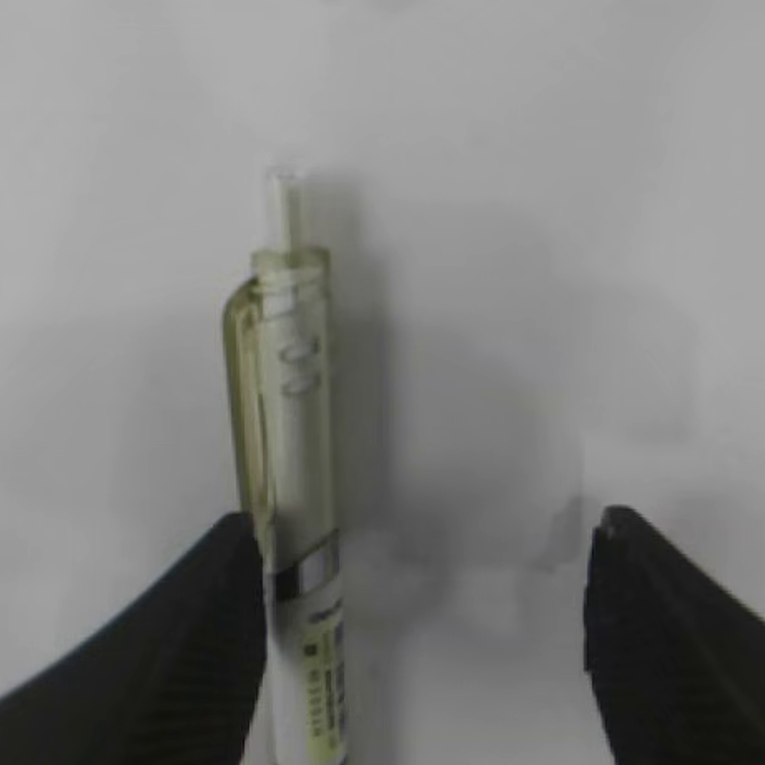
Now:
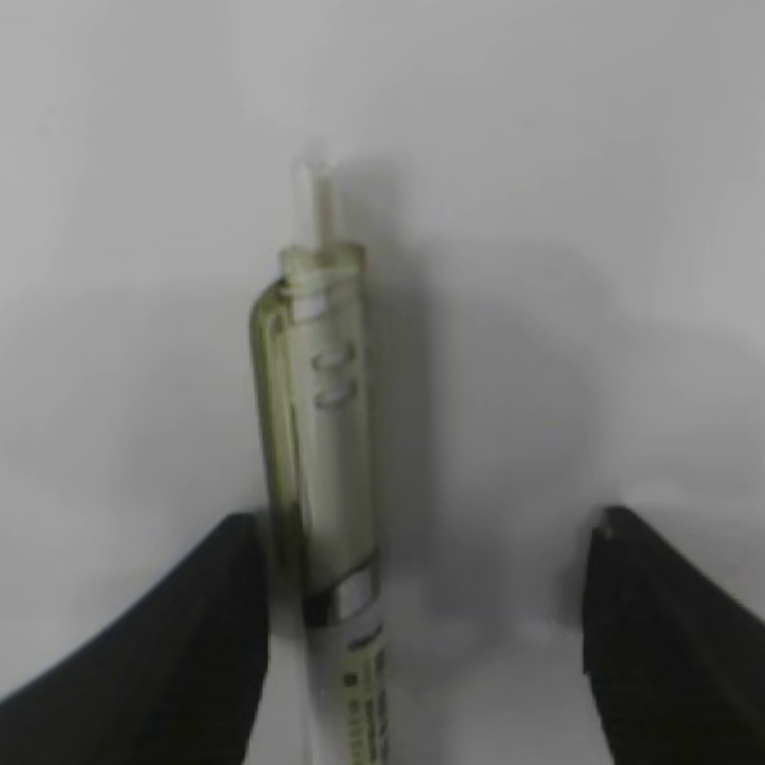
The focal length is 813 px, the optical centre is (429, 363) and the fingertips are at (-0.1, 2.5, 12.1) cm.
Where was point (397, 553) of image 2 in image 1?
[355, 520]
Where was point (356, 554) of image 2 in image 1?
[318, 532]
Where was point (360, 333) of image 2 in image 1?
[323, 328]
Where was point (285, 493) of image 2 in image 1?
[253, 475]
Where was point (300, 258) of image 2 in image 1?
[270, 260]
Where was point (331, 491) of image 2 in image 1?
[295, 472]
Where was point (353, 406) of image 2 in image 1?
[317, 395]
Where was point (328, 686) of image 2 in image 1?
[290, 655]
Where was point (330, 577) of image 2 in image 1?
[294, 554]
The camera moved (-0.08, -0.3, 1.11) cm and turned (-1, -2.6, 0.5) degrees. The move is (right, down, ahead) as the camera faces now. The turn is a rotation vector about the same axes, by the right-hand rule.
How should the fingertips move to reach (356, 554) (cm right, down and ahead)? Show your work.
Same point in image 1: (318, 532)
Lens distortion: small
Corrected for the turn = (318, 532) rotated by (1, 2.6, -0.5) degrees = (357, 517)
Disparity in y = 517 - 554 = -37 px
Pixels from centre = 517 - 363 = 154 px
Depth = (focal length * move down - pixels from centre * move ahead) / disparity = (813 * (-0.3) - 154 * 1.11) / (-37) = (-243.9 - 170.94) / (-37) = -414.84 / (-37) = 11.2 cm
Right of the camera = (x - centre x) * depth / focal length = (356 - 429) * 11.2 / 813 = -1.0 cm
Down from the camera = (y - centre y) * depth / focal length = (554 - 363) * 11.2 / 813 = 2.6 cm
From the fingertips = (right, down, depth) - fingertips = (-1.0, 2.6, 11.2) - (-0.1, 2.5, 12.1) = (-0.9, 0.1, -0.9) cm
Between the fingers? yes
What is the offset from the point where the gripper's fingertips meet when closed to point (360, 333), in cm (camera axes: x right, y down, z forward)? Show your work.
Same point in image 1: (323, 328)
Lens distortion: small
Corrected for the turn = (323, 328) rotated by (1, 2.6, -0.5) degrees = (360, 315)
Disparity in y = 315 - 333 = -18 px
Pixels from centre = 315 - 363 = -48 px
Depth = (focal length * move down - pixels from centre * move ahead) / disparity = (813 * (-0.3) - (-48) * 1.11) / (-18) = (-243.9 - (-53.28)) / (-18) = -190.62 / (-18) = 10.6 cm
Right of the camera = (x - centre x) * depth / focal length = (360 - 429) * 10.6 / 813 = -0.9 cm
Down from the camera = (y - centre y) * depth / focal length = (333 - 363) * 10.6 / 813 = -0.4 cm
From the fingertips = (right, down, depth) - fingertips = (-0.9, -0.4, 10.6) - (-0.1, 2.5, 12.1) = (-0.8, -2.9, -1.5) cm
Between the fingers? no
